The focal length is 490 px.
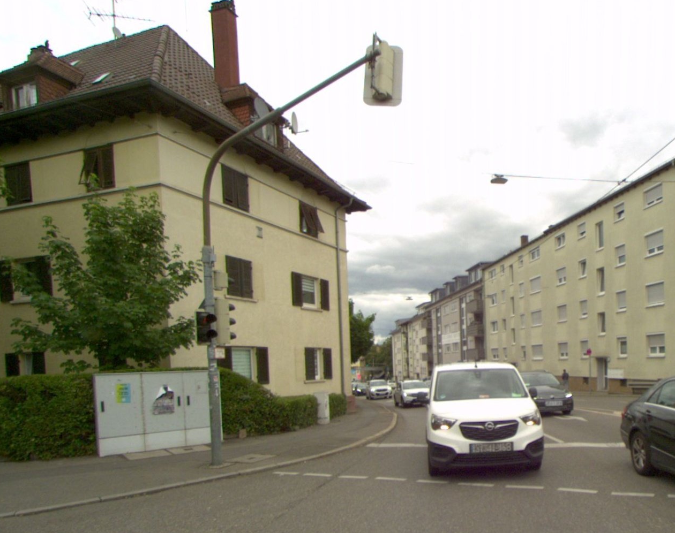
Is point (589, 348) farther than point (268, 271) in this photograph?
Yes

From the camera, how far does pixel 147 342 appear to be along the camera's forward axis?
1226cm

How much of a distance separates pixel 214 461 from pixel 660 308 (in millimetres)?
24145

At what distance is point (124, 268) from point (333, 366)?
33.1 feet

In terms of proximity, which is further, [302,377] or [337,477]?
[302,377]

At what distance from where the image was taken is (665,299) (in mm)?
23574

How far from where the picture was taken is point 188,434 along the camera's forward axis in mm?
11768

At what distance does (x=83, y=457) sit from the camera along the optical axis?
36.7 feet

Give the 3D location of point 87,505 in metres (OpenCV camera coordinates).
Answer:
(-3.46, 3.45, 7.67)

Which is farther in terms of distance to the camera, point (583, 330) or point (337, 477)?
point (583, 330)

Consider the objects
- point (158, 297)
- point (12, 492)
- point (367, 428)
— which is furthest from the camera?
point (367, 428)

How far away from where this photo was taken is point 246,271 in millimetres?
18162

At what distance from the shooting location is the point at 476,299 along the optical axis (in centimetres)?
5358

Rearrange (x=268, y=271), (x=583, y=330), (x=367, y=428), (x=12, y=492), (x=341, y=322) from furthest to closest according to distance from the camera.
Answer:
(x=583, y=330) → (x=341, y=322) → (x=268, y=271) → (x=367, y=428) → (x=12, y=492)

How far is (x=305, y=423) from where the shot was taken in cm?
1420

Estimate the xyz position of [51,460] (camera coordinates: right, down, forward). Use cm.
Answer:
(-545, 393, 1102)

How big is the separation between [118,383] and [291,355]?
8.45 meters

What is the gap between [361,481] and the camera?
7662mm

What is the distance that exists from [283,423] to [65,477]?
4813mm

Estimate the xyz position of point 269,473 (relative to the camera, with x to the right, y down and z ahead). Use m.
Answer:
(-1.22, 3.68, 8.90)

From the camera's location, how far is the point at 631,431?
587 centimetres

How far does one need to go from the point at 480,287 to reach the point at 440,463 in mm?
51646

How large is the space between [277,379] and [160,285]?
669 cm
